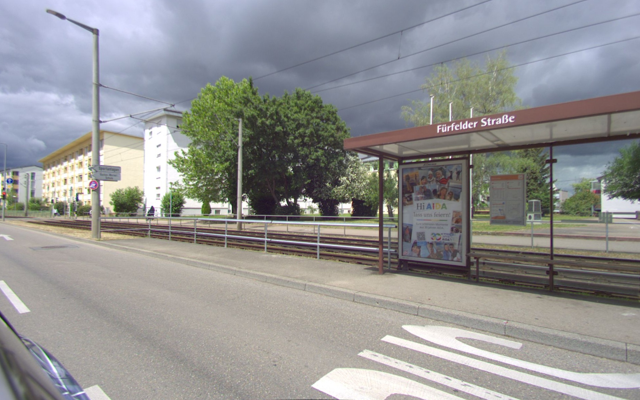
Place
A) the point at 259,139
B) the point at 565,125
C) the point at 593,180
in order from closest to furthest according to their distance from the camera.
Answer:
1. the point at 565,125
2. the point at 259,139
3. the point at 593,180

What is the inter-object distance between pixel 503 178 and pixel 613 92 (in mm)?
2270

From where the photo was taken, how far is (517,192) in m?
5.47

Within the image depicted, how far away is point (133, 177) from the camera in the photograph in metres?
59.8

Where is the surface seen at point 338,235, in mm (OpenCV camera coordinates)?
(964, 1753, 17058)

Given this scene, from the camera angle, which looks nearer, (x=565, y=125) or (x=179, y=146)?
(x=565, y=125)

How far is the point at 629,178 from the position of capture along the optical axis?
129ft

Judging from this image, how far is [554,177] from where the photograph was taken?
16.9 ft

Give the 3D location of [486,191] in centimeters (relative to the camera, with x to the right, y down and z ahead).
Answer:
(287, -15, 581)

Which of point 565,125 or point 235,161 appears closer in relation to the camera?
point 565,125

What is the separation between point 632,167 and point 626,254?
130 ft

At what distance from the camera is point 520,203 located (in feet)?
17.8

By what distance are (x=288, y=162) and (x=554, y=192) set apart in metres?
22.0

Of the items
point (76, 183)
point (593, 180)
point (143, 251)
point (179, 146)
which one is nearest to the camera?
point (143, 251)

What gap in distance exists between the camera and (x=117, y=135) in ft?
190

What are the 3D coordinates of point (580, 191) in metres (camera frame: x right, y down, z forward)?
(37.81, -1.23, 48.88)

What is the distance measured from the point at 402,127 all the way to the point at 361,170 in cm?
2358

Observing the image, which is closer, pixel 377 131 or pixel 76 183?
pixel 377 131

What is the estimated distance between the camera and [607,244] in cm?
1197

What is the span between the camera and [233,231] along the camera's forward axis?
72.5 ft

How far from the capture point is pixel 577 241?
13124 millimetres

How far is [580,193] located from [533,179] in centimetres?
5481

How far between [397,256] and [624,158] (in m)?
44.8
